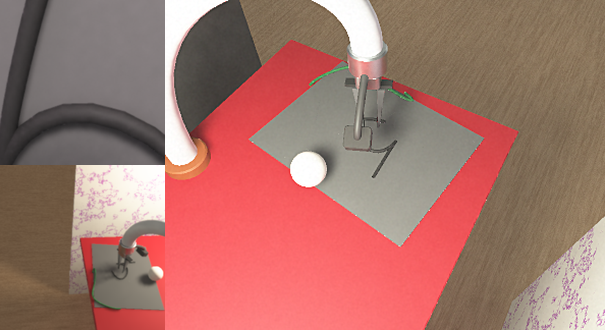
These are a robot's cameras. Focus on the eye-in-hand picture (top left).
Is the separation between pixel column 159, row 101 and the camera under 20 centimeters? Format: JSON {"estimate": true}
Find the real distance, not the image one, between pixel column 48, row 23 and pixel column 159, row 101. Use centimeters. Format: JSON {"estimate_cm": 4.4}
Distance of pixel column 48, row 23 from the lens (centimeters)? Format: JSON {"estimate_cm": 9.9}
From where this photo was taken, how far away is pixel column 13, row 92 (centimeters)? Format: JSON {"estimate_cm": 10.2}
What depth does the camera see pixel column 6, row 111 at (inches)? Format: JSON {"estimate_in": 4.2}
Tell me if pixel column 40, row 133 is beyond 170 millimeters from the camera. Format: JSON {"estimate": false}
